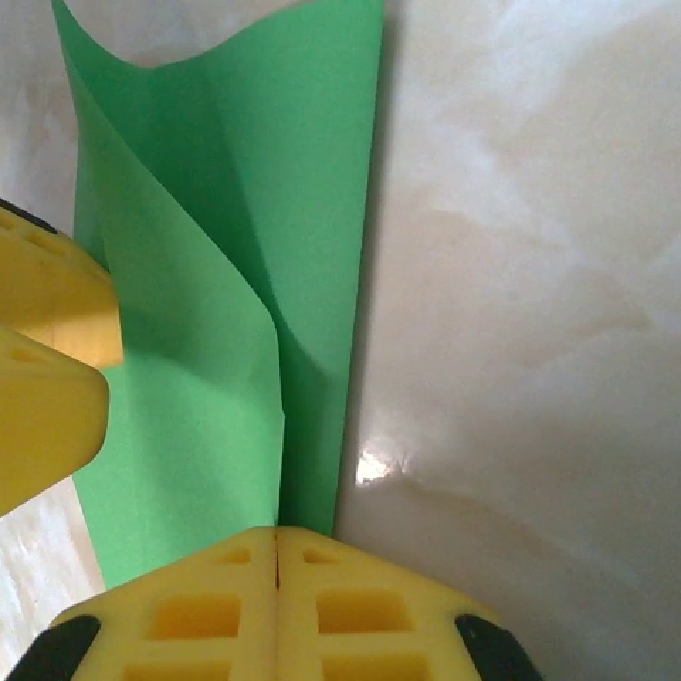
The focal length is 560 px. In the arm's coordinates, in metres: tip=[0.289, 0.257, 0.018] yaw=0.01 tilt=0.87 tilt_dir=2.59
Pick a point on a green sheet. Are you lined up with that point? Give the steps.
Green sheet: at (224, 156)
Where the gripper would land, going straight down: (305, 544)
Gap right in the picture ≈ -0.014 m
Gap up in the picture ≈ 0.070 m
Picture right, in the arm's axes = (cos(yaw), sin(yaw)) = (cos(0.01), sin(0.01)) = (1.000, 0.010)
Picture up, in the arm's axes = (-sin(yaw), cos(yaw)) = (-0.010, 1.000)
Move = gap right · picture right + gap up · picture up = -0.014 · (1.000, 0.010) + 0.070 · (-0.010, 1.000) = (-0.015, 0.070) m
Target = tip + move = (0.289, 0.257) + (-0.015, 0.070) = (0.274, 0.327) m
Distance to move = √((-0.015)² + 0.070²) = 0.072 m
Lined up (within 0.02 m)? 0.072 ≥ 0.02, so no
